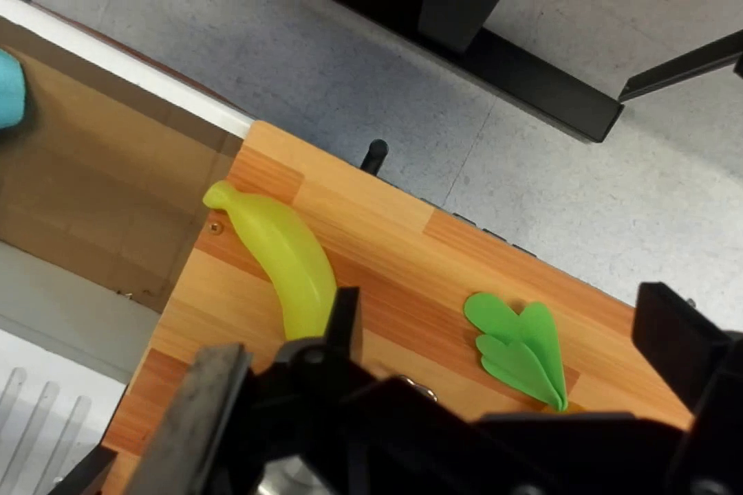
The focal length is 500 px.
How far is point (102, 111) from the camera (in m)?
0.337
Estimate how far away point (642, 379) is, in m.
0.287
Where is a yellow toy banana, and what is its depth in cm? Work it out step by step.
Position in the image: (272, 231)
Edge pixels: (260, 264), (312, 232)
Size in the image = √((312 − 260)² + (264 − 232)²) = 61 px
True size ≈ 3.0 cm
Depth = focal length × true size ÷ size in the image = 500 × 3.0 ÷ 61 = 24.6 cm
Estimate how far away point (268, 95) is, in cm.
79.5
